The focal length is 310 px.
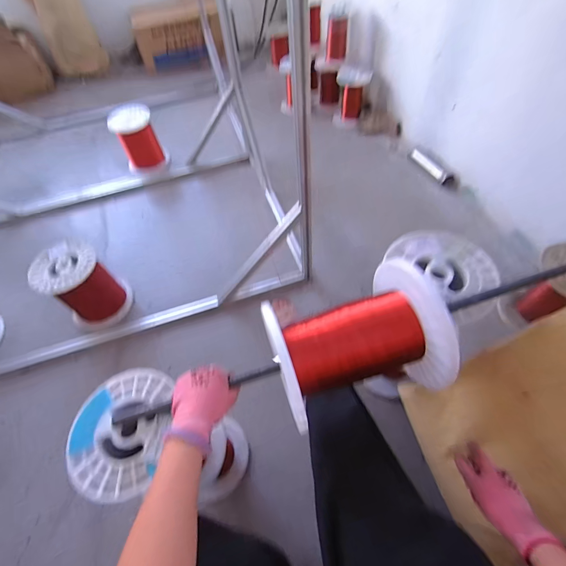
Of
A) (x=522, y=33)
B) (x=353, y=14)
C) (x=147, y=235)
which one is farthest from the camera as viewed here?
(x=353, y=14)

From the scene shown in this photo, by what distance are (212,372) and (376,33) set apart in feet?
5.80

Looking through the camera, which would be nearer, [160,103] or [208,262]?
[208,262]

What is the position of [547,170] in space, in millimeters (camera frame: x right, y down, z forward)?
(910, -387, 1074)

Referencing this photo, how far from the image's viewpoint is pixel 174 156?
259.7cm

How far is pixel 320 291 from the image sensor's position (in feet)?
3.53

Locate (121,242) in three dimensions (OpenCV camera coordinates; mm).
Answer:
(-672, -167, 1302)

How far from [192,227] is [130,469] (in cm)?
104.4

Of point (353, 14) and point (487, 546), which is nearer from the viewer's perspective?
point (487, 546)

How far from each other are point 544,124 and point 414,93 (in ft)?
1.95

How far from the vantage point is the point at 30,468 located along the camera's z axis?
2.691 ft

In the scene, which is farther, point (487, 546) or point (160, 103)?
point (160, 103)

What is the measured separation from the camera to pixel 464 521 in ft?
1.99

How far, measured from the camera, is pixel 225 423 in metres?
0.84

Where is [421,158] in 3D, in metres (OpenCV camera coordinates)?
(0.601, -0.538, 1.353)

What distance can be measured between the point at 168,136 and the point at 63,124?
74.1cm

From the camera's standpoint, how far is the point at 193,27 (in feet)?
6.93

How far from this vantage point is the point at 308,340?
451mm

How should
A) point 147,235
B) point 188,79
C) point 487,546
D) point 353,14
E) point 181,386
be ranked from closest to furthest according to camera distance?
point 181,386 < point 487,546 < point 147,235 < point 353,14 < point 188,79

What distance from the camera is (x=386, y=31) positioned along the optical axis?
4.708ft

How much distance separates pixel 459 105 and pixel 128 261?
1427 millimetres

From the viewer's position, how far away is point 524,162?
3.672 ft

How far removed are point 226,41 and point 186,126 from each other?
149.2 cm
